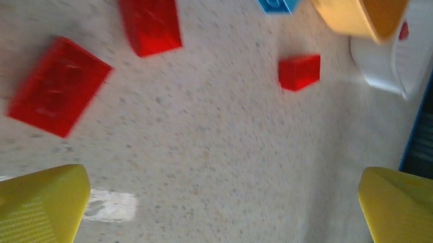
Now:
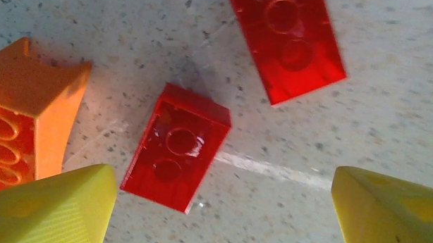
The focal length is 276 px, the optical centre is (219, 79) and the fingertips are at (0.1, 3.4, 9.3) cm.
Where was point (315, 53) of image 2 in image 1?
[164, 32]
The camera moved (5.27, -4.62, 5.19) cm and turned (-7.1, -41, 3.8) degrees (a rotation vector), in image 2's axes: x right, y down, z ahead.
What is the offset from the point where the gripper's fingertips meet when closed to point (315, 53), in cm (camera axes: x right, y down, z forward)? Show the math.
In image 1: (164, 32)
Lens distortion: small
Corrected for the turn = (164, 32) rotated by (7.1, 41, -3.8) degrees = (373, -17)
Disparity in y = -17 - 53 = -70 px
Pixels from centre = -17 - 79 = -96 px
Depth = (focal length * move down - pixels from centre * move ahead) / disparity = (276 * (-4.62) - (-96) * 5.19) / (-70) = (-1275.12 - (-498.24)) / (-70) = -776.88 / (-70) = 11.1 cm
Right of the camera = (x - centre x) * depth / focal length = (315 - 219) * 11.1 / 276 = 3.9 cm
Down from the camera = (y - centre y) * depth / focal length = (53 - 79) * 11.1 / 276 = -1.0 cm
From the fingertips = (right, down, depth) - fingertips = (3.9, -1.0, 11.1) - (0.1, 3.4, 9.3) = (3.8, -4.4, 1.8) cm
Between the fingers? no
